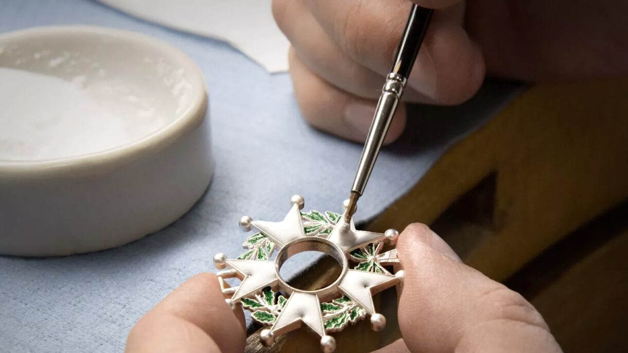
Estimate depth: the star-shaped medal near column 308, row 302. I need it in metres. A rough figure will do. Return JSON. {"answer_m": 0.21}
